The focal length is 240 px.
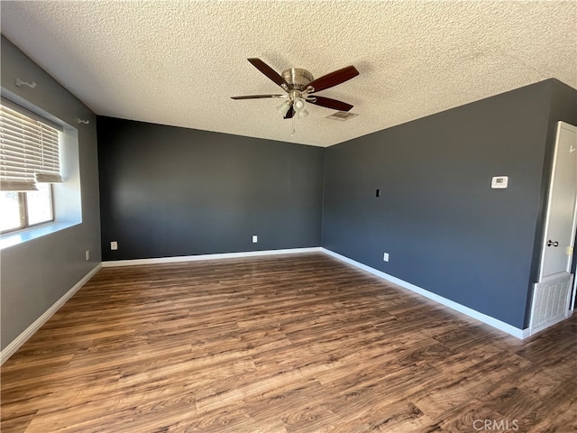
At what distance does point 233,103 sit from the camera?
2.83m

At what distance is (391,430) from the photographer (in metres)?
1.32

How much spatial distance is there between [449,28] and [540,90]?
1.34 meters

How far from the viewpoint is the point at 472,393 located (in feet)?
5.16

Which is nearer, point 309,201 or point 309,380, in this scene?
point 309,380

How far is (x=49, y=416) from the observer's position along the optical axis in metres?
1.32

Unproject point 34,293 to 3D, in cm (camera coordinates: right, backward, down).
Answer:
(-223, -208, 68)

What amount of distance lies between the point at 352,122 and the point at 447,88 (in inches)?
51.0

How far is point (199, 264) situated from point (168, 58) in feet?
10.00

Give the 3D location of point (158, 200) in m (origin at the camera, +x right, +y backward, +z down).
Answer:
(-2.19, -3.97, -0.27)

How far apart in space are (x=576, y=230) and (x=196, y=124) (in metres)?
4.97

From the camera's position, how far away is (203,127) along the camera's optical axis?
397 centimetres

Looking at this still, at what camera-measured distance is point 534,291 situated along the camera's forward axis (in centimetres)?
223

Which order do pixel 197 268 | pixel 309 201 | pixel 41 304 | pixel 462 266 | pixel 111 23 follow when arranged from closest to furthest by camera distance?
pixel 111 23, pixel 41 304, pixel 462 266, pixel 197 268, pixel 309 201

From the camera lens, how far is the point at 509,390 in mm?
1615

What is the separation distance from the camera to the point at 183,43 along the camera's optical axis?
174cm

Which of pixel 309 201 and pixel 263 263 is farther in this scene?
pixel 309 201

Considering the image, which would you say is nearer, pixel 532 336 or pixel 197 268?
pixel 532 336

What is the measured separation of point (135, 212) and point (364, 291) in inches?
148

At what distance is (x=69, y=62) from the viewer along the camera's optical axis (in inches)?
80.0

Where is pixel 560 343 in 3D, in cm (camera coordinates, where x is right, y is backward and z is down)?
(247, -215, 115)

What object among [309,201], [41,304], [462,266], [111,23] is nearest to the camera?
[111,23]

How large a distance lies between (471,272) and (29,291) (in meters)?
4.27
